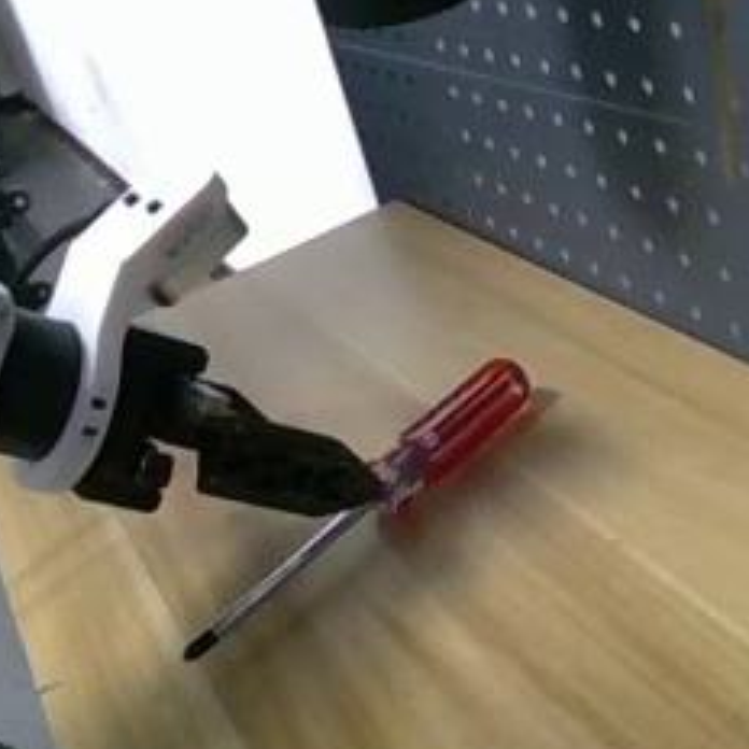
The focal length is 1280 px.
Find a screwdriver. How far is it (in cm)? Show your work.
Location: (463, 424)
Edge pixels: (185, 655), (525, 372)
Span in the image = sqrt((525 - 185)^2 + (655 - 372)^2) = 442 px
Physical span ≈ 17.5 cm
Distance from the camera = focal length * physical span / span in the image = 1280 * 17.5 / 442 = 50.7 cm
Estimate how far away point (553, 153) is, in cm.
59.6
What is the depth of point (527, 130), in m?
0.613
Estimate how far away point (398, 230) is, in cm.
74.6
